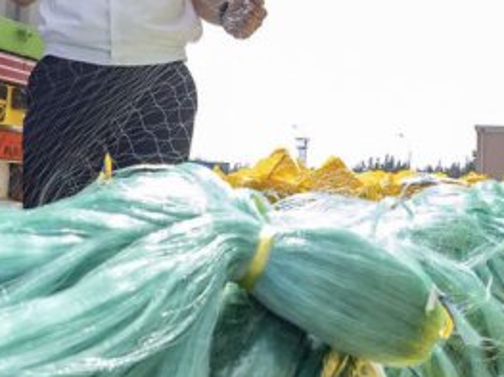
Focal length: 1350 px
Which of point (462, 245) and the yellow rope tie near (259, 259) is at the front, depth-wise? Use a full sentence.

Of the two, point (462, 245) and the yellow rope tie near (259, 259), the one nearest the camera is the yellow rope tie near (259, 259).

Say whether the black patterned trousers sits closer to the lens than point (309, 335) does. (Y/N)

N

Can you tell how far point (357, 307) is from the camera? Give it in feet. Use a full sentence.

The depth at point (357, 307) is 7.6 ft.

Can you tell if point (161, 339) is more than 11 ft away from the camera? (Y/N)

N

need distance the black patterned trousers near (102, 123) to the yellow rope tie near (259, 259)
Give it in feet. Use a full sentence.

A string stretched from the black patterned trousers near (102, 123) to the yellow rope tie near (259, 259) would measure 3.6 ft.

